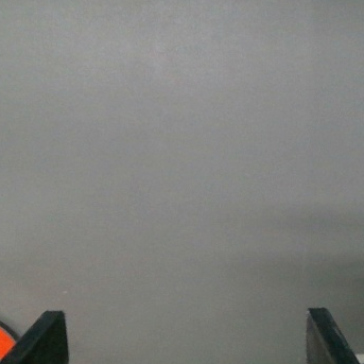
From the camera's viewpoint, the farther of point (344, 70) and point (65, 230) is point (65, 230).
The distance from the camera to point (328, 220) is 58 cm.
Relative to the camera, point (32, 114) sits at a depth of 63 cm.
